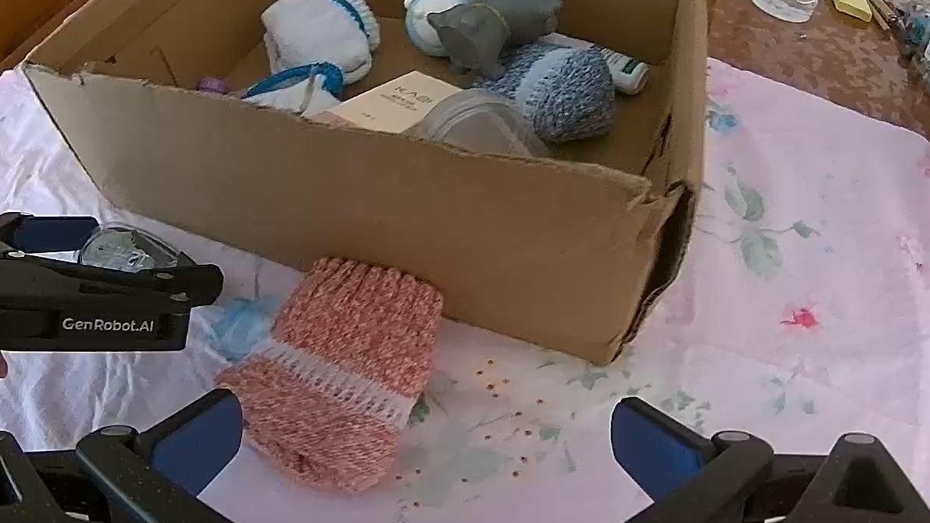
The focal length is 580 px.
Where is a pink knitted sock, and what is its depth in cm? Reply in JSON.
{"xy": [333, 374], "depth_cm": 19.1}
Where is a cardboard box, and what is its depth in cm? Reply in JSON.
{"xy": [372, 207], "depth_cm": 18.6}
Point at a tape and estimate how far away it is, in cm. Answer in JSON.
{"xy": [128, 250], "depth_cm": 26.2}
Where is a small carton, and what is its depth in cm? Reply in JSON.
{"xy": [395, 103], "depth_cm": 27.2}
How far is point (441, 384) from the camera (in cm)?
22.2
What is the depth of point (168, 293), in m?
0.199
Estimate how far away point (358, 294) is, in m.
0.209
